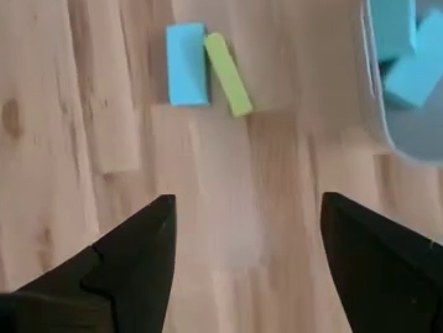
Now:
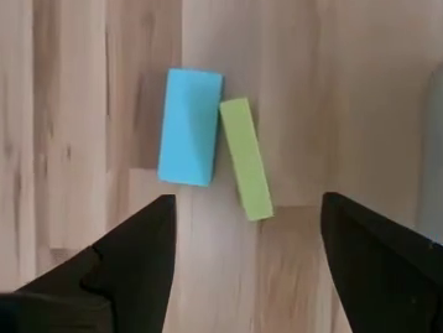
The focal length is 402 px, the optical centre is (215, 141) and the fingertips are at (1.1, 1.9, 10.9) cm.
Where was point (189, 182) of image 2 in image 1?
[194, 102]
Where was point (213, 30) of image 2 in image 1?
out of view
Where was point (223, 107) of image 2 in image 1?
[206, 43]
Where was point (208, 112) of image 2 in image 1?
[197, 50]
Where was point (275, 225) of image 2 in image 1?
[261, 128]
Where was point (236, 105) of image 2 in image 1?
[214, 39]
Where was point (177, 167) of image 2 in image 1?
[183, 95]
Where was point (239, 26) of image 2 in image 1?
out of view
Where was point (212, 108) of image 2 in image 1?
[199, 47]
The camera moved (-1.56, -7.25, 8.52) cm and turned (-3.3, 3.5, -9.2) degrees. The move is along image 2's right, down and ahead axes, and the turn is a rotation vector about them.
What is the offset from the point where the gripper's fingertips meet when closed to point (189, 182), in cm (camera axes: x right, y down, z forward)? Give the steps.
Match in image 1: (194, 102)
Lens distortion: small
With the camera's turn undone = (194, 102) rotated by (3.3, -3.5, 9.2) degrees = (178, 73)
Disparity in y = 73 - 182 = -109 px
Pixels from centre = 73 - 141 = -68 px
Depth = (focal length * move down - pixels from centre * move ahead) / disparity = (402 * (-7.25) - (-68) * 8.52) / (-109) = (-2914.5 - (-579.36)) / (-109) = -2335.14 / (-109) = 21.4 cm
Right of the camera = (x - centre x) * depth / focal length = (189 - 215) * 21.4 / 402 = -1.4 cm
Down from the camera = (y - centre y) * depth / focal length = (182 - 141) * 21.4 / 402 = 2.2 cm
Offset = (right, down, depth) - fingertips = (-1.4, 2.2, 21.4) - (1.1, 1.9, 10.9) = (-2.5, 0.3, 10.5) cm
Would closing now pinch that exact spot? no
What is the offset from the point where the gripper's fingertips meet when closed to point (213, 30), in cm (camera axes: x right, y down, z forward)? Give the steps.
Match in image 1: out of view, so can't triangulate
Estimated depth ≈ 22.4 cm
Right of the camera = (x - centre x) * depth / focal length = (213 - 215) * 22.4 / 402 = -0.1 cm
Down from the camera = (y - centre y) * depth / focal length = (30 - 141) * 22.4 / 402 = -6.2 cm
Offset = (right, down, depth) - fingertips = (-0.1, -6.2, 22.4) - (1.1, 1.9, 10.9) = (-1.2, -8.1, 11.5) cm
Would closing now pinch that exact spot? no
